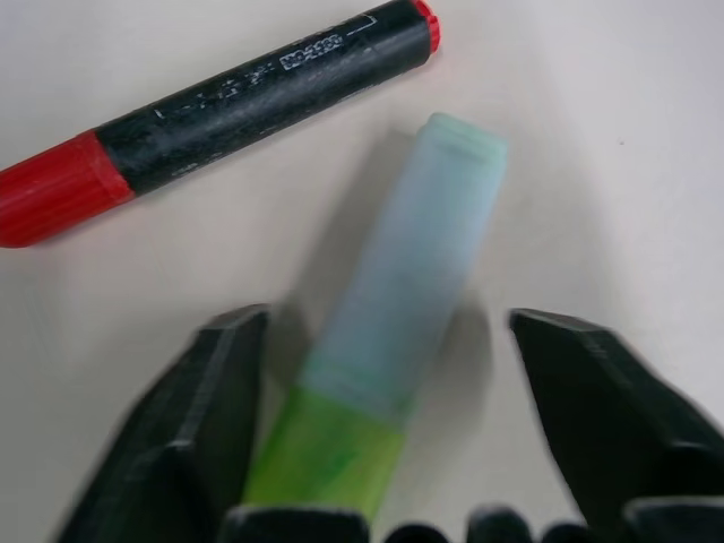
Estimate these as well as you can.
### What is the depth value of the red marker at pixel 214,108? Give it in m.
0.107

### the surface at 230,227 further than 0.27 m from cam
no

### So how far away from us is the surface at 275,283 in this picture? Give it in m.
0.109

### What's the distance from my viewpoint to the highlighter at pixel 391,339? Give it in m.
0.094

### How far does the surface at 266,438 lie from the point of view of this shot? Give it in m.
0.093

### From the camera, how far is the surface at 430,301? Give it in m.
0.099

